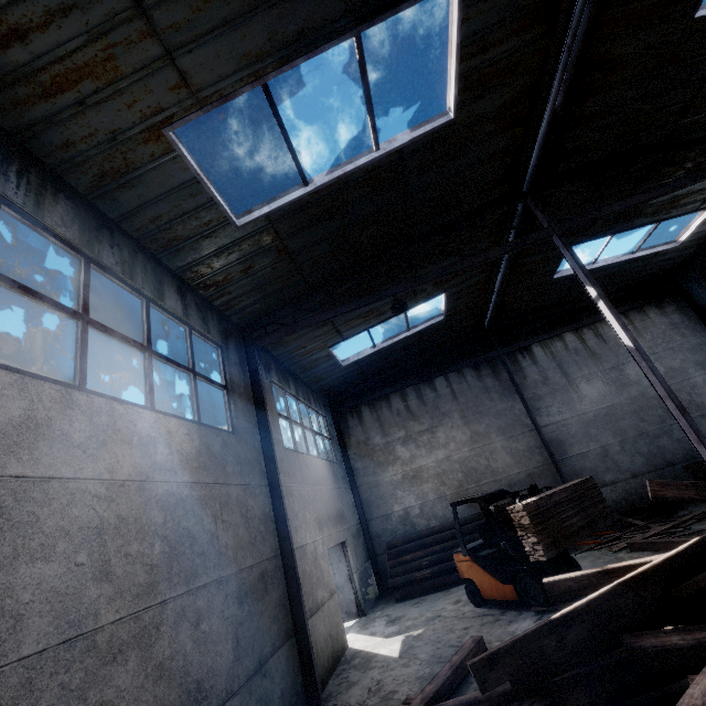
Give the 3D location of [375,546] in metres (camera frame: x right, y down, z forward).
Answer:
(0.90, 7.70, 14.05)

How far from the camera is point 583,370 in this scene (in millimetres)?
14734

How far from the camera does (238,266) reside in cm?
743

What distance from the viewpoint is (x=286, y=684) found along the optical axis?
5719 millimetres

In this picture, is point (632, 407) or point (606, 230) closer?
point (606, 230)

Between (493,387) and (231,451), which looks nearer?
(231,451)

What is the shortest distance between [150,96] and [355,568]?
42.0ft

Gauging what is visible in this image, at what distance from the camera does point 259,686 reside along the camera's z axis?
509 centimetres

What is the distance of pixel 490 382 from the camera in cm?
1537

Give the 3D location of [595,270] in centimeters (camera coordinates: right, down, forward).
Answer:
(916, -311, 1335)

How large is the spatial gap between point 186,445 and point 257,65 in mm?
5387

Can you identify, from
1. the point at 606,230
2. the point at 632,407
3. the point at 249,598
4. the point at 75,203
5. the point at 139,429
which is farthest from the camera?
the point at 632,407

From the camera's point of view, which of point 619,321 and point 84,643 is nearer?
point 84,643

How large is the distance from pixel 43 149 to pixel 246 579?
673 cm

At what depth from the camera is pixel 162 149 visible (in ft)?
16.5

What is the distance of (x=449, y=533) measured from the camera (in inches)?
480

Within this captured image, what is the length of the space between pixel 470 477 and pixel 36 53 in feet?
51.0

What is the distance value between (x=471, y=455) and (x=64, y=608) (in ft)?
45.1

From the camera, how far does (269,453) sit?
310 inches

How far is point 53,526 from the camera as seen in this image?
125 inches

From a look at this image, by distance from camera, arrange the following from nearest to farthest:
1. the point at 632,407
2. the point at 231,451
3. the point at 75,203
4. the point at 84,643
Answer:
the point at 84,643 → the point at 75,203 → the point at 231,451 → the point at 632,407

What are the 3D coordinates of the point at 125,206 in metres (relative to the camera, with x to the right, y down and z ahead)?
(-3.55, -2.28, 5.50)

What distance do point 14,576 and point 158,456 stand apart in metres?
2.00
